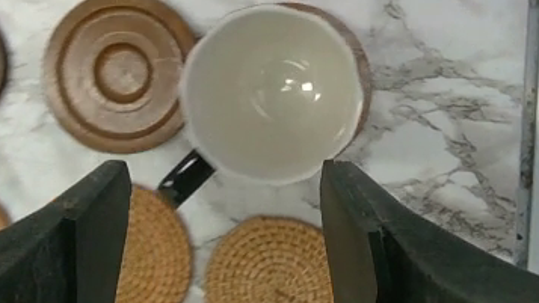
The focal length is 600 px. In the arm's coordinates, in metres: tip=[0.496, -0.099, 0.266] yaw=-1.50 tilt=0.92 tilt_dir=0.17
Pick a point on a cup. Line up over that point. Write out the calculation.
Cup: at (246, 119)
Going straight down, the gripper lands at: (272, 140)
Gap right in the picture ≈ -0.014 m
Gap up in the picture ≈ 0.011 m
Picture right, in the arm's axes = (cos(yaw), sin(yaw)) = (cos(-1.50), sin(-1.50)) = (0.071, -0.997)
Picture up, in the arm's axes = (-sin(yaw), cos(yaw)) = (0.997, 0.071)
Move = gap right * picture right + gap up * picture up = -0.014 * (0.071, -0.997) + 0.011 * (0.997, 0.071) = (0.010, 0.015) m
New position = tip + move = (0.496, -0.099) + (0.010, 0.015) = (0.506, -0.084) m
Length of the move = sqrt(0.010^2 + 0.015^2) = 0.018 m
Lined up already (within 0.02 m)? 0.018 < 0.02, so yes
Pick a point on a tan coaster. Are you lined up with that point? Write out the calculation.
Tan coaster: at (156, 260)
Going straight down, the gripper lands at: (272, 140)
Gap right in the picture ≈ -0.086 m
Gap up in the picture ≈ -0.084 m
Picture right, in the arm's axes = (cos(yaw), sin(yaw)) = (cos(-1.50), sin(-1.50)) = (0.071, -0.997)
Picture up, in the arm's axes = (-sin(yaw), cos(yaw)) = (0.997, 0.071)
Move = gap right * picture right + gap up * picture up = -0.086 * (0.071, -0.997) + (-0.084) * (0.997, 0.071) = (-0.090, 0.080) m
New position = tip + move = (0.496, -0.099) + (-0.090, 0.080) = (0.406, -0.019) m
Length of the move = sqrt((-0.090)^2 + 0.080^2) = 0.120 m
Lined up (within 0.02 m)? 0.120 >= 0.02, so no
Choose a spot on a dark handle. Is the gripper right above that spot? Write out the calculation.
Dark handle: at (194, 169)
Going straight down, the gripper lands at: (272, 140)
Gap right in the picture ≈ -0.037 m
Gap up in the picture ≈ -0.013 m
Picture right, in the arm's axes = (cos(yaw), sin(yaw)) = (cos(-1.50), sin(-1.50)) = (0.071, -0.997)
Picture up, in the arm's axes = (-sin(yaw), cos(yaw)) = (0.997, 0.071)
Move = gap right * picture right + gap up * picture up = -0.037 * (0.071, -0.997) + (-0.013) * (0.997, 0.071) = (-0.016, 0.036) m
New position = tip + move = (0.496, -0.099) + (-0.016, 0.036) = (0.480, -0.063) m
Length of the move = sqrt((-0.016)^2 + 0.036^2) = 0.039 m
Lined up (within 0.02 m)? 0.039 >= 0.02, so no
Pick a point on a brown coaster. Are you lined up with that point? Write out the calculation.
Brown coaster: at (267, 278)
Going straight down, the gripper lands at: (272, 140)
Gap right in the picture ≈ -0.011 m
Gap up in the picture ≈ -0.094 m
Picture right, in the arm's axes = (cos(yaw), sin(yaw)) = (cos(-1.50), sin(-1.50)) = (0.071, -0.997)
Picture up, in the arm's axes = (-sin(yaw), cos(yaw)) = (0.997, 0.071)
Move = gap right * picture right + gap up * picture up = -0.011 * (0.071, -0.997) + (-0.094) * (0.997, 0.071) = (-0.094, 0.004) m
New position = tip + move = (0.496, -0.099) + (-0.094, 0.004) = (0.402, -0.095) m
Length of the move = sqrt((-0.094)^2 + 0.004^2) = 0.094 m
Lined up (within 0.02 m)? 0.094 >= 0.02, so no
